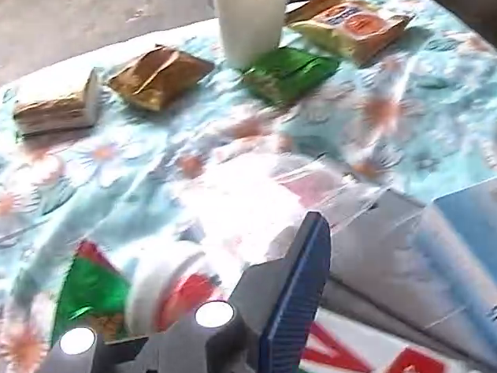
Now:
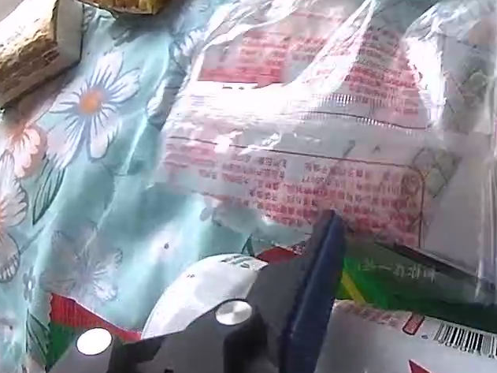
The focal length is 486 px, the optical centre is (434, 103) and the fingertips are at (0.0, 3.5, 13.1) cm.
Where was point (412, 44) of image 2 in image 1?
[315, 170]
